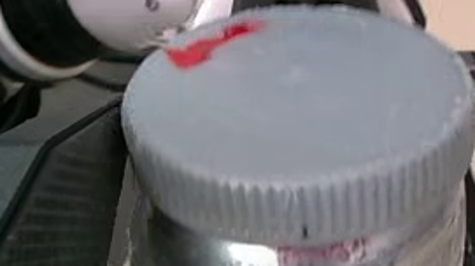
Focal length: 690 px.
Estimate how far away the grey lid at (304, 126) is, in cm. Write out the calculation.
Actual span ≈ 4.3 cm
Edge pixels: (125, 126), (474, 126)
Apparent span = 474 - 125 = 349 px
Depth = focal length × actual span / apparent span = 690 × 4.3 / 349 = 8.5 cm
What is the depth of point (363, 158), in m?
0.075
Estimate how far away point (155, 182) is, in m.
0.080
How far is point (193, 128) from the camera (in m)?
0.082
